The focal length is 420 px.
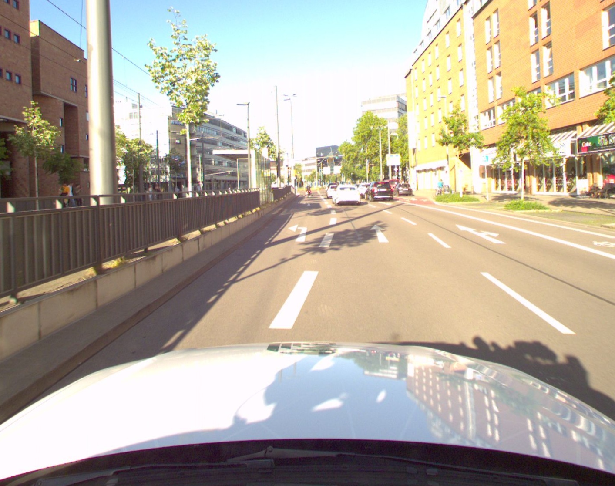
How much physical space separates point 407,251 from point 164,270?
5.33 metres

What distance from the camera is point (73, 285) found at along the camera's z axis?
471 cm

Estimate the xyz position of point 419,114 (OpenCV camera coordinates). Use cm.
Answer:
(1713, -1951, 6316)

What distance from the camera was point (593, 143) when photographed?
80.0 feet

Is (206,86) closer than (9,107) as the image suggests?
Yes

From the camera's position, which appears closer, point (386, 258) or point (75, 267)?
point (75, 267)

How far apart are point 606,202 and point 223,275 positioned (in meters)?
22.6

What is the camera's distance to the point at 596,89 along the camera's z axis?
80.6 feet

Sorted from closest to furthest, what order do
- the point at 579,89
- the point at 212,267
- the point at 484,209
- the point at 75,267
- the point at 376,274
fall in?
the point at 75,267
the point at 376,274
the point at 212,267
the point at 484,209
the point at 579,89

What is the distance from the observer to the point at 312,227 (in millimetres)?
14769

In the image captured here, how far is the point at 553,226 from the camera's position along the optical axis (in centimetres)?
1487

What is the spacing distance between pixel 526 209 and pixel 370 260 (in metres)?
16.0

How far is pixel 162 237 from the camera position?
7.37 meters

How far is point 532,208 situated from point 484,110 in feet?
74.3

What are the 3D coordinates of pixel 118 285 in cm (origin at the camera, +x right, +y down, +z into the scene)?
(-248, 52, 557)

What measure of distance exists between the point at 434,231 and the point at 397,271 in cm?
652

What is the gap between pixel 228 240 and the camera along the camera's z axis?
11.0 metres

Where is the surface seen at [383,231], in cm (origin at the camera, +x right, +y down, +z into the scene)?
(242, -39, 1368)

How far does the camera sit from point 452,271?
753cm

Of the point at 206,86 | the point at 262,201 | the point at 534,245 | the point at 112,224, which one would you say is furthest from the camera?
the point at 262,201

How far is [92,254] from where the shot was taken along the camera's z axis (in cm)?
517

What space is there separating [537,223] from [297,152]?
169ft

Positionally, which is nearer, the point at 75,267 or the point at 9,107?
the point at 75,267
